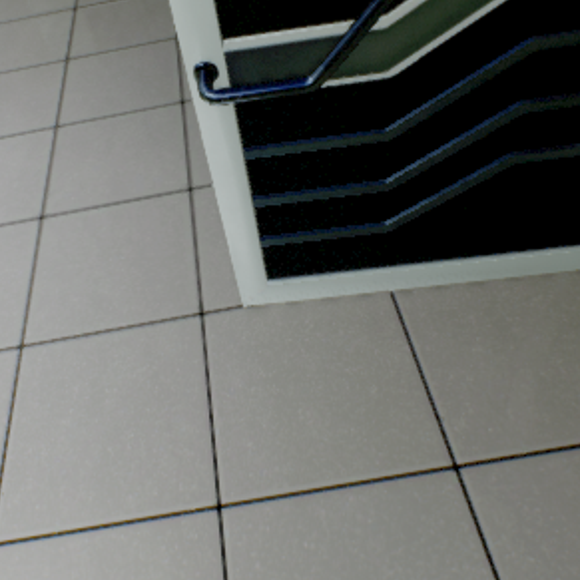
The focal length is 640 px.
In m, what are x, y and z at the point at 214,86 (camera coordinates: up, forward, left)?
(0.39, 1.16, 0.15)

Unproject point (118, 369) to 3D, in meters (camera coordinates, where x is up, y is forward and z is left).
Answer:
(-0.19, 1.65, 0.45)

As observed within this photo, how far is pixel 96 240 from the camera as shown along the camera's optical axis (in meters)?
1.93

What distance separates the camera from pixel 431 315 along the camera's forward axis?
5.49ft

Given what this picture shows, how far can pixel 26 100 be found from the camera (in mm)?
2451

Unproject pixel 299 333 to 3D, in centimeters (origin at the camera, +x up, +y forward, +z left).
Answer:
(-10, 167, -2)

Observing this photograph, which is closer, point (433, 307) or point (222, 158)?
point (222, 158)

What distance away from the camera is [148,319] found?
174 cm

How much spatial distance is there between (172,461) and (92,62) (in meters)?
1.84

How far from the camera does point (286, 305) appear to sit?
5.67ft

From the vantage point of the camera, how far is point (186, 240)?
6.24 feet

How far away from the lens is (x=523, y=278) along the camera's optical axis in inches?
67.8

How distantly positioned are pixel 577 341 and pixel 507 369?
7.2 inches

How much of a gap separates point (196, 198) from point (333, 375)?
2.48 feet

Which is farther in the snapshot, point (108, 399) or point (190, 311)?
point (190, 311)

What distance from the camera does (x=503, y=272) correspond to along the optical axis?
169cm

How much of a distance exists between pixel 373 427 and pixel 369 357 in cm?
18

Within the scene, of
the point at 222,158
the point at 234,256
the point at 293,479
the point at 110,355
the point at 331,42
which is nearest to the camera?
the point at 331,42

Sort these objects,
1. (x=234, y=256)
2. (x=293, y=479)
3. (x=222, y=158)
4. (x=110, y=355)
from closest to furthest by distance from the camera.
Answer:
(x=222, y=158) → (x=293, y=479) → (x=234, y=256) → (x=110, y=355)

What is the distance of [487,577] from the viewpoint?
133 centimetres

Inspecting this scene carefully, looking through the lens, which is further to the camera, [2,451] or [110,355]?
[110,355]

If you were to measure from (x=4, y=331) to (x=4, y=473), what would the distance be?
412 mm

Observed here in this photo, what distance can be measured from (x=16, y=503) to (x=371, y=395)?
0.84 m
